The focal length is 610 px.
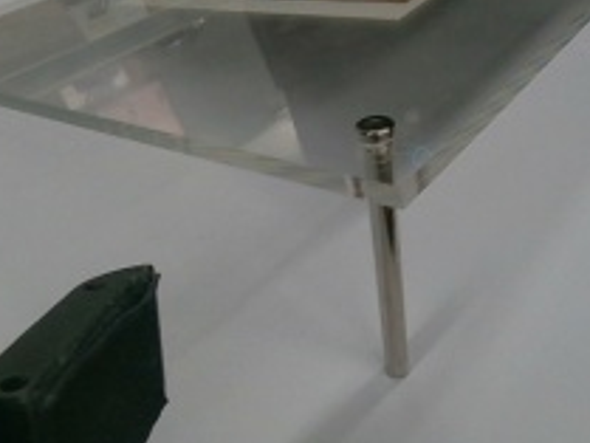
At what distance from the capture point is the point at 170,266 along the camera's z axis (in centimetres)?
18.2

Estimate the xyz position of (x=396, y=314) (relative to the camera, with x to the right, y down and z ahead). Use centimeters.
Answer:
(2.5, 2.3, 14.7)

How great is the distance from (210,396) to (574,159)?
159 millimetres

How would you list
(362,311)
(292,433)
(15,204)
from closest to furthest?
(292,433), (362,311), (15,204)

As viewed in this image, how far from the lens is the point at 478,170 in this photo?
217 millimetres

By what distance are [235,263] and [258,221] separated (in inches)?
0.77

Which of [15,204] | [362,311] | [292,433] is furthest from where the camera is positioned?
[15,204]

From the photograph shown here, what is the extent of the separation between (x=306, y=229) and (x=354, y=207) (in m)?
0.019

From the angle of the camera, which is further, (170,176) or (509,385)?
(170,176)

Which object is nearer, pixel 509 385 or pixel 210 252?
pixel 509 385

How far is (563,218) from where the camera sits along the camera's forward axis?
0.199 meters

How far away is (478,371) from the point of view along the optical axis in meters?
0.156

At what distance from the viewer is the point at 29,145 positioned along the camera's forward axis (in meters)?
0.224

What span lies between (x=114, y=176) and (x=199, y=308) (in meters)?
0.067

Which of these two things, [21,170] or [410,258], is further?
[21,170]

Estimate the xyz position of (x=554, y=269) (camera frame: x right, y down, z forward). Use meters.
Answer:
(0.079, 0.015, 0.182)

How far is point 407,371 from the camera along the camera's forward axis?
0.509ft

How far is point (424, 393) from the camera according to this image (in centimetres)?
15.1

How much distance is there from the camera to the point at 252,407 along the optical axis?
0.485 ft

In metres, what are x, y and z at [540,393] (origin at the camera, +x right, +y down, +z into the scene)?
(0.064, 0.045, 0.152)

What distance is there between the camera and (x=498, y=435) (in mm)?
143

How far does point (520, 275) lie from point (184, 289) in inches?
3.91

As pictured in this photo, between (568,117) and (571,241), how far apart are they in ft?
0.244
